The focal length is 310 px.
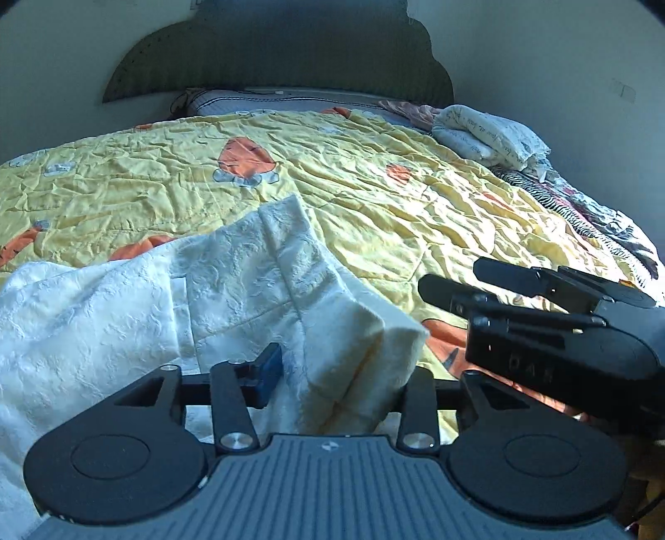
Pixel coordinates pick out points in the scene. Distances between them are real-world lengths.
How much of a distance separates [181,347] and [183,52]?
1352 millimetres

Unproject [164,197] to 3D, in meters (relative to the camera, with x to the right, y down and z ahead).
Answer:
(-0.197, -0.098, 0.326)

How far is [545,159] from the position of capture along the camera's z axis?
84.2 centimetres

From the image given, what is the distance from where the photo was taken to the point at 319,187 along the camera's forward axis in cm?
40.8

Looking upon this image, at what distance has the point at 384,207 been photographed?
15.02 inches

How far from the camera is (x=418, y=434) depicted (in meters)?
0.062

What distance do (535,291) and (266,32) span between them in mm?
1455

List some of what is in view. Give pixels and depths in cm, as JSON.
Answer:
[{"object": "yellow bedspread", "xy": [374, 195], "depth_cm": 40.8}, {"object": "cream-white textured pants", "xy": [233, 290], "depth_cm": 16.4}, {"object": "rolled white blanket", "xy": [486, 133], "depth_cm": 78.9}]

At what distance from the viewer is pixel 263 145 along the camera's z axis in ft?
1.646

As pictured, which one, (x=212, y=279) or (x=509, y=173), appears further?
(x=509, y=173)

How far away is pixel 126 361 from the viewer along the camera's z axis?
5.07 inches

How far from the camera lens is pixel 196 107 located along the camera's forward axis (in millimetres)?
904

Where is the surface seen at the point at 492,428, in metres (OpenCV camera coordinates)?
(0.038, 0.035, 0.059)

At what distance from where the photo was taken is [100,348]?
0.405 ft

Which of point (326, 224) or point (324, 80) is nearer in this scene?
point (326, 224)

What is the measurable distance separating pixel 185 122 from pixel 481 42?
2028 mm

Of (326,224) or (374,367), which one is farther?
(326,224)

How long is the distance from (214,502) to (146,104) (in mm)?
1446
